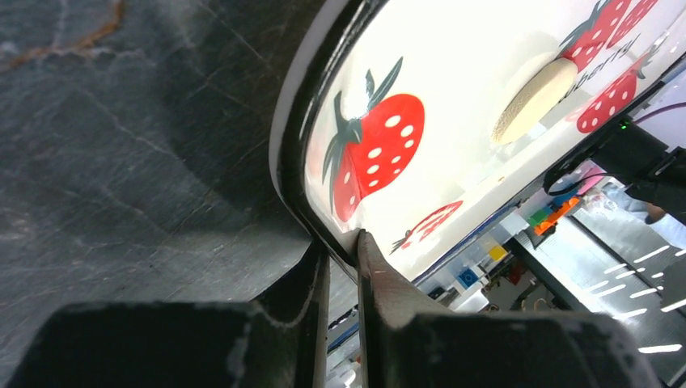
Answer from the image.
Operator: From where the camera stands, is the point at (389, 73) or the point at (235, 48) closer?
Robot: The point at (235, 48).
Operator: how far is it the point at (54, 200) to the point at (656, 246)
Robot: Roughly 174.9 inches in a straight line.
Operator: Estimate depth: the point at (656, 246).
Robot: Maybe 130.4 inches.
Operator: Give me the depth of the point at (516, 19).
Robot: Approximately 4.4 inches.
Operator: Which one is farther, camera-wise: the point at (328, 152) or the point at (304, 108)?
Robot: The point at (328, 152), I'd say.
